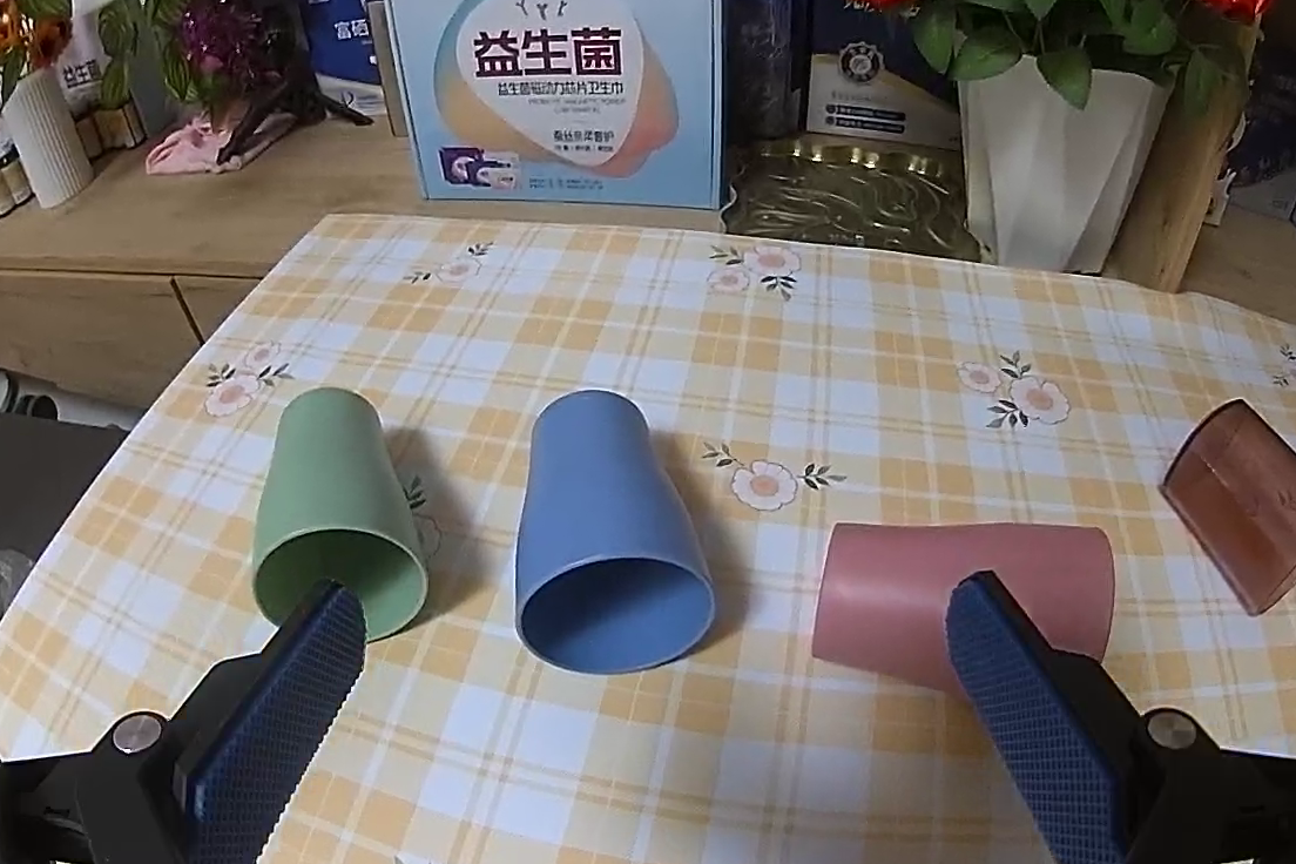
If a strip of tape covers one side edge of the picture far enough to hide the blue cup located at (611, 545) but not the brown translucent cup located at (1250, 510), which edge is it on: right or left?
Left.

Should a rope on the brown translucent cup located at (1250, 510) be pulled leftwards to centre it in the frame?
Yes.

To push the blue cup located at (611, 545) away from the pink cup located at (891, 595), should I put my hand on the right or left side of the blue cup located at (611, 545), as seen from the camera?
Right.

If the pink cup located at (891, 595) had been mistakenly moved to exactly where the green cup located at (335, 521) is, which way would it need to go back in the image, right or left?
Right.

Is the rose pot located at (1057, 169) closer to the image's right edge than to its left edge?
Yes.

